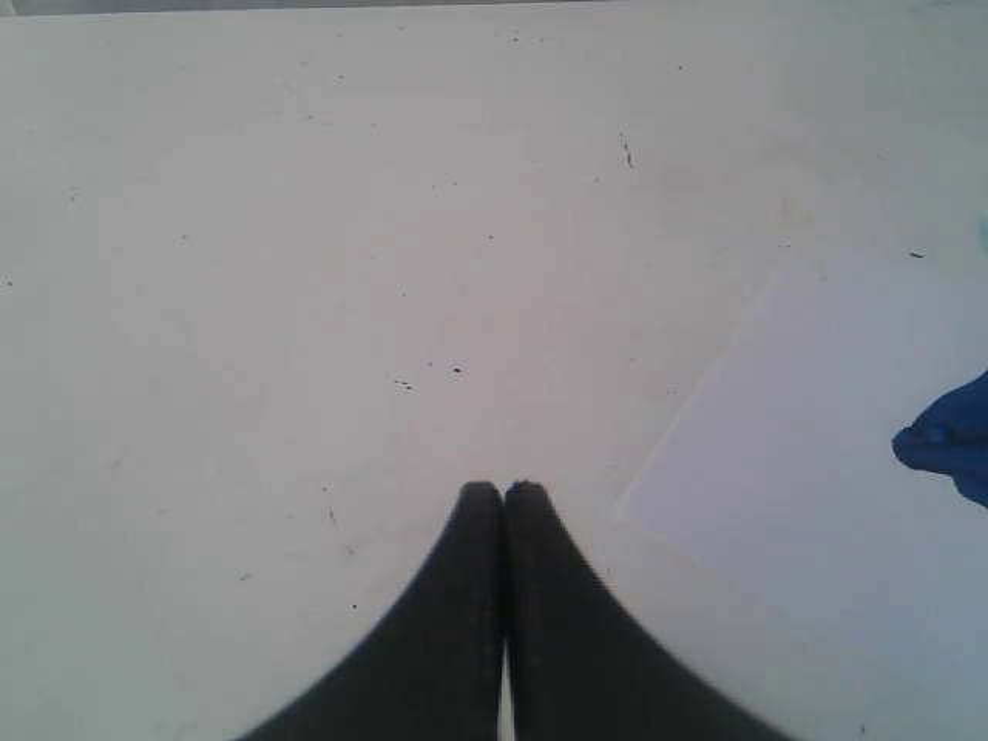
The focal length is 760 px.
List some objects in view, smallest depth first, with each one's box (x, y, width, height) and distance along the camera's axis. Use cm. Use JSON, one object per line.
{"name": "white paper sheet", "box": [618, 259, 370, 443], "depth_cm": 28.8}
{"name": "dark blue cloth", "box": [892, 372, 96, 136], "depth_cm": 30.0}

